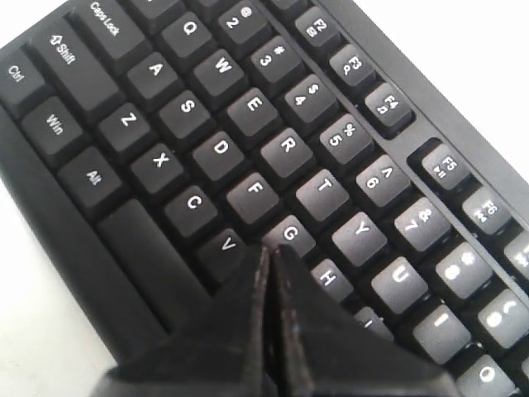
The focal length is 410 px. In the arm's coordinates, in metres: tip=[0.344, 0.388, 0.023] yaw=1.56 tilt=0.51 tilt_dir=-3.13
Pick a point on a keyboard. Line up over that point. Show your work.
Keyboard: pixel (178, 132)
Going straight down, the gripper lands at: (268, 291)
Gap right in the picture ~ -0.033 m
Gap up in the picture ~ 0.054 m
Picture right, in the arm's axes = (cos(yaw), sin(yaw)) = (cos(1.56), sin(1.56)) = (0.011, 1.000)
Picture up, in the arm's axes = (-sin(yaw), cos(yaw)) = (-1.000, 0.011)
Move = gap right * picture right + gap up * picture up = -0.033 * (0.011, 1.000) + 0.054 * (-1.000, 0.011) = (-0.054, -0.032) m
Goal = tip + move = (0.344, 0.388) + (-0.054, -0.032) = (0.290, 0.356) m
Distance to move = sqrt((-0.054)**2 + (-0.032)**2) = 0.063 m
Lined up to begin with (within 0.02 m)? 0.063 >= 0.02, so no
